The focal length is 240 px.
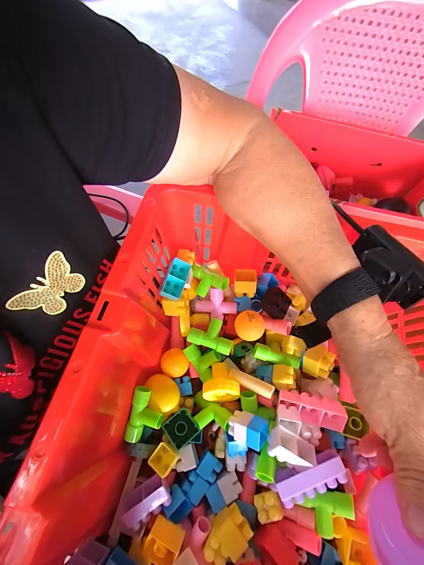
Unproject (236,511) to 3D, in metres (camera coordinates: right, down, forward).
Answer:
(0.024, 0.231, 0.238)

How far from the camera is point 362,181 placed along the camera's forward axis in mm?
571

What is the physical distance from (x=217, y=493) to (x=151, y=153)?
33.9cm

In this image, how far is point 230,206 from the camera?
23.2 centimetres

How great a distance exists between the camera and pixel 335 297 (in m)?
0.181

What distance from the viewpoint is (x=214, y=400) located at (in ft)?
0.963

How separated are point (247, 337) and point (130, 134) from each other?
0.805ft

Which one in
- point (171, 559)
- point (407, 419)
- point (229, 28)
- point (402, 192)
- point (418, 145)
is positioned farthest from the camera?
point (229, 28)

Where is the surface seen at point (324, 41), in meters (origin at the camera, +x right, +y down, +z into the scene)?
(0.225, -0.480, 0.503)

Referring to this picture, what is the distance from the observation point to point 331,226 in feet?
0.639

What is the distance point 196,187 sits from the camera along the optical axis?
26.6cm

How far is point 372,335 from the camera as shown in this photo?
6.56 inches

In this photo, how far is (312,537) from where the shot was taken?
0.234m

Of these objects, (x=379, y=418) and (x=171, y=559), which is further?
(x=171, y=559)

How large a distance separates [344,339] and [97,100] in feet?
0.749

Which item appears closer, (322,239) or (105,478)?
(322,239)

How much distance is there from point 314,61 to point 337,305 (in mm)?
596

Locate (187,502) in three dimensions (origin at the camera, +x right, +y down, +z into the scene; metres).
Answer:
(-0.026, 0.238, 0.255)

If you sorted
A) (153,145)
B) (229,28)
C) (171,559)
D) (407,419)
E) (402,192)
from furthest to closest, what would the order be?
1. (229,28)
2. (402,192)
3. (171,559)
4. (153,145)
5. (407,419)

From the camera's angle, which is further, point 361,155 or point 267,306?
point 361,155

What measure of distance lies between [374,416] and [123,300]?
207 mm

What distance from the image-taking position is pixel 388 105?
0.561 meters

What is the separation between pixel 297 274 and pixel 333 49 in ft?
1.911
